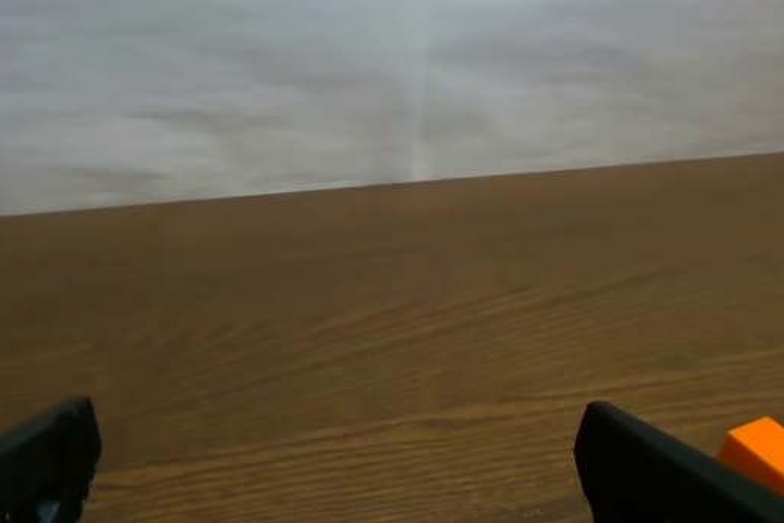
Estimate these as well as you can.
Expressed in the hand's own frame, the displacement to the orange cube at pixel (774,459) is 18.8 cm to the right, 10.4 cm down and 9.4 cm forward.
